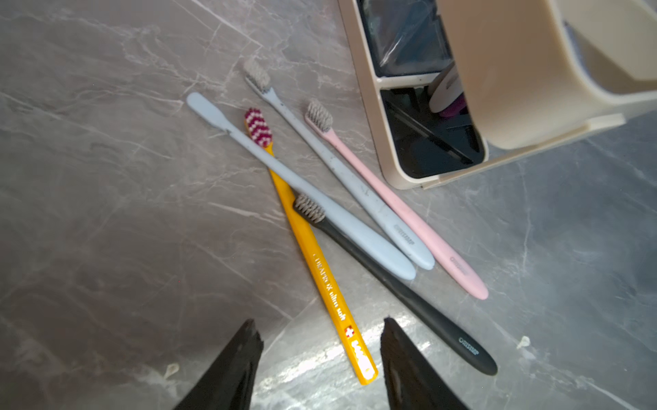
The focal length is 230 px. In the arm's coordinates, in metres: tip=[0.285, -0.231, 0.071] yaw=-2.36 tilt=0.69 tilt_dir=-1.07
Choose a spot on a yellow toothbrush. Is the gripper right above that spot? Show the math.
Yellow toothbrush: pixel (320, 266)
Going straight down, the gripper lands at: (302, 300)
Offset right in the picture ~ 0.010 m
Offset up in the picture ~ 0.020 m
Picture right, in the arm's axes = (cos(yaw), sin(yaw)) = (cos(-2.36), sin(-2.36)) = (-0.710, -0.704)
Picture up, in the arm's axes = (-sin(yaw), cos(yaw)) = (0.704, -0.710)
Move = offset right * picture right + offset up * picture up = 0.010 * (-0.710, -0.704) + 0.020 * (0.704, -0.710) = (0.007, -0.021) m
New position = tip + move = (0.285, -0.231) + (0.007, -0.021) = (0.292, -0.252) m
Distance to move = sqrt(0.007**2 + (-0.021)**2) = 0.022 m
Lined up (within 0.02 m)? 0.022 >= 0.02, so no
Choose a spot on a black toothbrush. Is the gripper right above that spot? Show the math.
Black toothbrush: pixel (390, 284)
Going straight down, the gripper lands at: (302, 300)
Offset right in the picture ~ 0.059 m
Offset up in the picture ~ 0.008 m
Picture right, in the arm's axes = (cos(yaw), sin(yaw)) = (cos(-2.36), sin(-2.36)) = (-0.710, -0.704)
Picture up, in the arm's axes = (-sin(yaw), cos(yaw)) = (0.704, -0.710)
Move = offset right * picture right + offset up * picture up = 0.059 * (-0.710, -0.704) + 0.008 * (0.704, -0.710) = (-0.036, -0.047) m
New position = tip + move = (0.285, -0.231) + (-0.036, -0.047) = (0.249, -0.278) m
Distance to move = sqrt((-0.036)**2 + (-0.047)**2) = 0.059 m
Lined up (within 0.02 m)? 0.059 >= 0.02, so no
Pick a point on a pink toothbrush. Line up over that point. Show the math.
Pink toothbrush: pixel (407, 214)
Going straight down, the gripper lands at: (302, 300)
Offset right in the picture ~ 0.074 m
Offset up in the picture ~ 0.053 m
Picture right, in the arm's axes = (cos(yaw), sin(yaw)) = (cos(-2.36), sin(-2.36)) = (-0.710, -0.704)
Picture up, in the arm's axes = (-sin(yaw), cos(yaw)) = (0.704, -0.710)
Move = offset right * picture right + offset up * picture up = 0.074 * (-0.710, -0.704) + 0.053 * (0.704, -0.710) = (-0.015, -0.090) m
New position = tip + move = (0.285, -0.231) + (-0.015, -0.090) = (0.270, -0.321) m
Distance to move = sqrt((-0.015)**2 + (-0.090)**2) = 0.091 m
Already lined up (within 0.02 m)? 0.091 >= 0.02, so no
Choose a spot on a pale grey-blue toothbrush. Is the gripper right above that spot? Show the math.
Pale grey-blue toothbrush: pixel (337, 170)
Going straight down, the gripper lands at: (302, 300)
Offset right in the picture ~ 0.022 m
Offset up in the picture ~ 0.081 m
Picture right, in the arm's axes = (cos(yaw), sin(yaw)) = (cos(-2.36), sin(-2.36)) = (-0.710, -0.704)
Picture up, in the arm's axes = (-sin(yaw), cos(yaw)) = (0.704, -0.710)
Move = offset right * picture right + offset up * picture up = 0.022 * (-0.710, -0.704) + 0.081 * (0.704, -0.710) = (0.041, -0.073) m
New position = tip + move = (0.285, -0.231) + (0.041, -0.073) = (0.326, -0.304) m
Distance to move = sqrt(0.041**2 + (-0.073)**2) = 0.084 m
Lined up (within 0.02 m)? 0.084 >= 0.02, so no
